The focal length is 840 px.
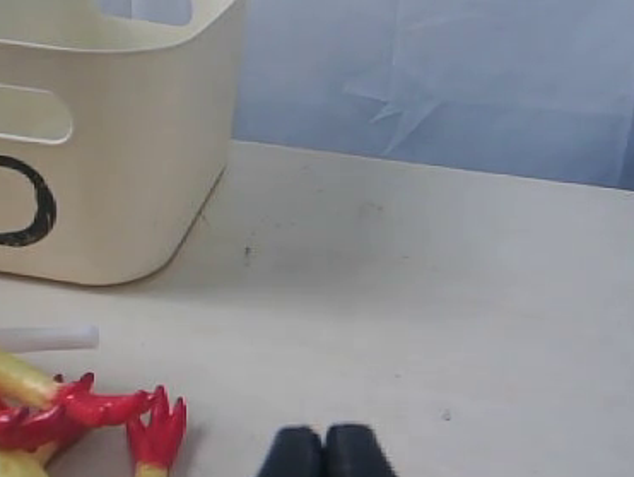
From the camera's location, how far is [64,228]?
0.466m

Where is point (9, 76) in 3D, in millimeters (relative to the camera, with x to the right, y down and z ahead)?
(-151, -80, 420)

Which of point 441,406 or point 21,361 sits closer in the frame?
point 21,361

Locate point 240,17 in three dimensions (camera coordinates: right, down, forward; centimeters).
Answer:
(-5.0, -14.3, 55.2)

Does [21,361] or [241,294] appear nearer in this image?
[21,361]

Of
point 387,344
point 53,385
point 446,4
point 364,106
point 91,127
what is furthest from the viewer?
point 364,106

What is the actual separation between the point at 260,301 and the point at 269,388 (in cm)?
8.0

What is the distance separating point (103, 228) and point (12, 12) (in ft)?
0.725

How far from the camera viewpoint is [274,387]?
0.431 meters

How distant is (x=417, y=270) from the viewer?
21.60 inches

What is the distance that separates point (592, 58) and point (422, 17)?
15.5cm

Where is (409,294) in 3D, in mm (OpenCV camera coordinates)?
(58, 35, 523)

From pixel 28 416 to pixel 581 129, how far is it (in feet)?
2.030

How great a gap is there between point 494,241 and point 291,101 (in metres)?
0.302

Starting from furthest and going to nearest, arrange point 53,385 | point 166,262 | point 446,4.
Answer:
1. point 446,4
2. point 166,262
3. point 53,385

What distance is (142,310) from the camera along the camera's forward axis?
18.87 inches

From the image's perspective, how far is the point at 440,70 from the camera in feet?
2.566

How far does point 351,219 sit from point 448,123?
0.810ft

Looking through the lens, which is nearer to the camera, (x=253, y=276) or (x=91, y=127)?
(x=91, y=127)

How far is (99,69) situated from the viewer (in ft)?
1.358

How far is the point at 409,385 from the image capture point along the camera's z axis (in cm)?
44.4

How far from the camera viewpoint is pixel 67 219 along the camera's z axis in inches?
18.24

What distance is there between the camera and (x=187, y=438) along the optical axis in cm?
39.3
